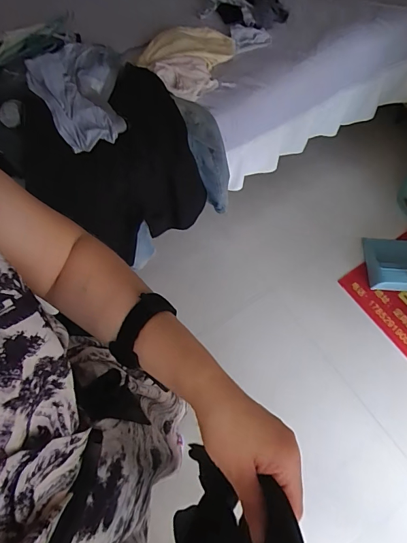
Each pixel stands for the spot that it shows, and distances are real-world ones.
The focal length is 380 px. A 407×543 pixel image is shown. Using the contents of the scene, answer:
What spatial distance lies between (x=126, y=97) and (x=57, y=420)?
889 millimetres

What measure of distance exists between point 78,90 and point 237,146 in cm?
49.0

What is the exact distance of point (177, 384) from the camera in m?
0.333

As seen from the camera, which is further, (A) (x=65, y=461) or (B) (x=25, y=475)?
(A) (x=65, y=461)

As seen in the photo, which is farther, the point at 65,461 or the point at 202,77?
the point at 202,77

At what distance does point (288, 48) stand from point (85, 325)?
1125mm

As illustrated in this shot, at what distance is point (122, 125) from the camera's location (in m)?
0.973

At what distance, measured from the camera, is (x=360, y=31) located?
1.221m

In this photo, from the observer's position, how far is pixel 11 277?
10.28 inches

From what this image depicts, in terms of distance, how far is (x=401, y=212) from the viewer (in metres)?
1.644

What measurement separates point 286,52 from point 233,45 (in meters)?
0.178

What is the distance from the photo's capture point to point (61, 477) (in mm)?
301

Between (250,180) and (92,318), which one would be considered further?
(250,180)

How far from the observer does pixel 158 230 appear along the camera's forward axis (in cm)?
127.3

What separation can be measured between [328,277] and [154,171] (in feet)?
2.795

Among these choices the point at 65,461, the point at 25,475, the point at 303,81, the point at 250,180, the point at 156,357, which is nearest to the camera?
the point at 25,475

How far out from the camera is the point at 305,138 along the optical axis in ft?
4.756

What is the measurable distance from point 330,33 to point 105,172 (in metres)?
0.848

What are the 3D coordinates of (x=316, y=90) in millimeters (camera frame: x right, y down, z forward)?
(377, -607, 1267)

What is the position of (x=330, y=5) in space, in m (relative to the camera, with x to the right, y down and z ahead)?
(0.409, -0.856, 1.221)

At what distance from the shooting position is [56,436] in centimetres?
29.3

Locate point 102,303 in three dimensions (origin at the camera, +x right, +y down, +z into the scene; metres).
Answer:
(-0.097, 0.030, 0.363)

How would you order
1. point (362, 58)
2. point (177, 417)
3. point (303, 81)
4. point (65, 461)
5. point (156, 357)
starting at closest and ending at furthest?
1. point (65, 461)
2. point (156, 357)
3. point (177, 417)
4. point (303, 81)
5. point (362, 58)
